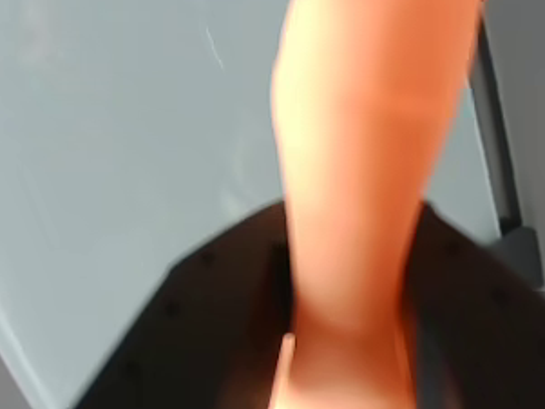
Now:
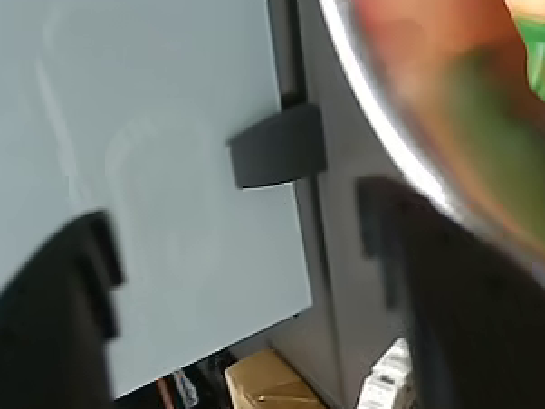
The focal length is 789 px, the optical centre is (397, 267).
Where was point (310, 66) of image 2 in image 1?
[526, 192]
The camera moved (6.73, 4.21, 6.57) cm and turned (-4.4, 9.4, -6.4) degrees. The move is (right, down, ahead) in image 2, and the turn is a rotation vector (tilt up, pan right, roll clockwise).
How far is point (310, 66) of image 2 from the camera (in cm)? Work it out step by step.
Same point in image 1: (526, 192)
Lens distortion: too large to triangulate
Depth by eye ≈ 51.7 cm
